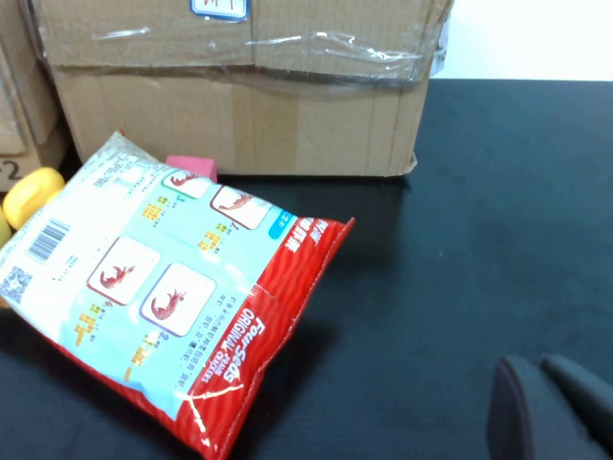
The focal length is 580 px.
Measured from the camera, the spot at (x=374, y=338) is 0.388 m away.
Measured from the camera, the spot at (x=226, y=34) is 0.408 m away.
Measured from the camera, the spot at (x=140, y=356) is 0.311 m away.
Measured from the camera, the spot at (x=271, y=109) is 0.470 m away.
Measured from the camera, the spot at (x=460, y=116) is 0.607 m away.
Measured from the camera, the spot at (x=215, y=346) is 0.307 m away.
